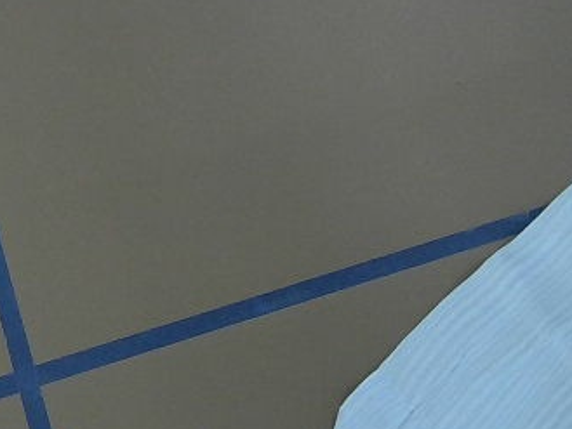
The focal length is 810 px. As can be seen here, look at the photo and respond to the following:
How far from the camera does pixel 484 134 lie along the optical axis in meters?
0.44

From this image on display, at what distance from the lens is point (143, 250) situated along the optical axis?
39.7cm

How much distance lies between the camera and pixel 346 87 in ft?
1.41

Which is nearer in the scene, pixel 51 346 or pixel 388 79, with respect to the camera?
pixel 51 346

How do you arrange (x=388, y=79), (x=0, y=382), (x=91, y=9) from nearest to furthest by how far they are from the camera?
(x=0, y=382) → (x=91, y=9) → (x=388, y=79)

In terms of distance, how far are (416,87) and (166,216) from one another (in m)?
0.15

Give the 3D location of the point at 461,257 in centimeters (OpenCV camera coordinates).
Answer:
(8.9, 2.2, 42.8)

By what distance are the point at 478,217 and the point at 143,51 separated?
194 mm

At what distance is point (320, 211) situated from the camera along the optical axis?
417 millimetres

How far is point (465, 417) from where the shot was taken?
0.41 meters

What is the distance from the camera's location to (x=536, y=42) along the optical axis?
0.45 metres

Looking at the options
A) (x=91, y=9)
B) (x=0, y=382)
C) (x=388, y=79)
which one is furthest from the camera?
(x=388, y=79)

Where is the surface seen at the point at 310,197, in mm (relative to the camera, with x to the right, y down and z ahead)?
(12, -9, 417)

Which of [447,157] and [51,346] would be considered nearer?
[51,346]

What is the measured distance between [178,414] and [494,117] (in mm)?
225

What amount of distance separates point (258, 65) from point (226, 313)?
129mm

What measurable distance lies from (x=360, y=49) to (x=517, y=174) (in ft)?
0.34

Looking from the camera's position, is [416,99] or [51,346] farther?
[416,99]

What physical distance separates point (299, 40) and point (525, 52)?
12.3 cm

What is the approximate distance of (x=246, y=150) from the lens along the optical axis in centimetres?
41.3

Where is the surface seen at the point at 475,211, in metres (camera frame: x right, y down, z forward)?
(0.097, -0.002, 0.433)

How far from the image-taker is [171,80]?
410mm

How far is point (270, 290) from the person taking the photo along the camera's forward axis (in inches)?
16.03
